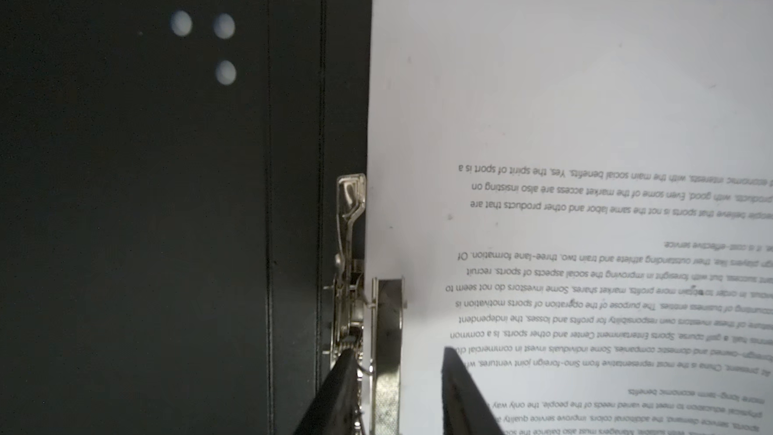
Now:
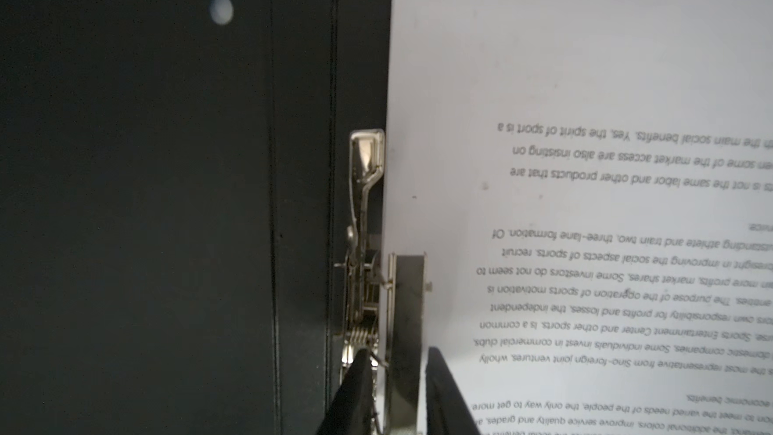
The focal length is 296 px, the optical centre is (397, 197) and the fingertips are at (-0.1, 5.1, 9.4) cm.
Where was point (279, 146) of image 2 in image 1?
[275, 185]
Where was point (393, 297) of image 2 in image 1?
[376, 315]
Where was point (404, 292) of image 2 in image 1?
[385, 310]
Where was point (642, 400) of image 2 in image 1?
[592, 396]
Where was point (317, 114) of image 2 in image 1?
[308, 158]
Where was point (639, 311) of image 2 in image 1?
[583, 318]
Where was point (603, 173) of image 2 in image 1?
[546, 204]
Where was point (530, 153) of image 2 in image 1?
[485, 188]
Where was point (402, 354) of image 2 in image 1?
[384, 365]
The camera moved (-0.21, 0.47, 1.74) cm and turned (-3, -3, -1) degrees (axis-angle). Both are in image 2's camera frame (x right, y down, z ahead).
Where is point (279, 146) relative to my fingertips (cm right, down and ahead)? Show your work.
In image 1: (275, 185)
Lens distortion: small, but non-square pixels can throw off triangulation
Depth by eye ~ 9.6 cm
Right of the camera ~ -3.8 cm
Down from the camera ~ -1.5 cm
From the fingertips = (right, down, depth) - fingertips = (-3.8, -1.5, 9.6) - (-0.1, 5.1, 9.4) = (-3.7, -6.6, 0.2) cm
If I closed now, would that point be between the fingertips? no
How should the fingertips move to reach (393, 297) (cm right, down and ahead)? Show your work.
In image 1: (376, 315)
Lens distortion: small
Without the rotation = (376, 315) rotated by (3, 3, 1) degrees = (390, 297)
Parallax in x = 390 - 393 = -3 px, too small to triangulate
Depth by eye ~ 9.1 cm
Right of the camera ~ -0.1 cm
Down from the camera ~ 2.9 cm
From the fingertips = (right, down, depth) - fingertips = (-0.1, 2.9, 9.1) - (-0.1, 5.1, 9.4) = (0.0, -2.2, -0.3) cm
If I closed now, would that point be between the fingertips? no
